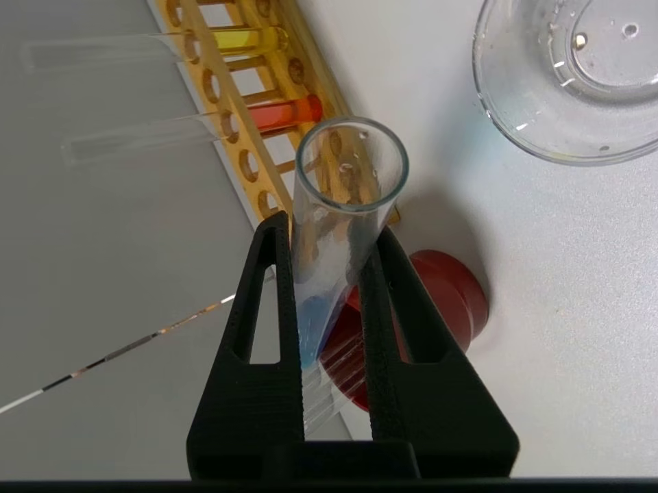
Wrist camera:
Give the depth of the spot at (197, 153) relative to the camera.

The depth is 48.5 centimetres.

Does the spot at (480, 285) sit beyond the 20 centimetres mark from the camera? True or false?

true

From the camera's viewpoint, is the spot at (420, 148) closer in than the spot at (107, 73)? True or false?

true

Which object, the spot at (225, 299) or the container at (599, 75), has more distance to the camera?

That would be the spot at (225, 299).

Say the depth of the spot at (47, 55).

Estimated at 42.3 centimetres.

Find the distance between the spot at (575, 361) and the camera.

About 26.6 centimetres from the camera.

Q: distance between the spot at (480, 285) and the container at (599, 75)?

It comes to 13.8 centimetres.

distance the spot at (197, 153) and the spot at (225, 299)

That's roughly 16.7 centimetres.

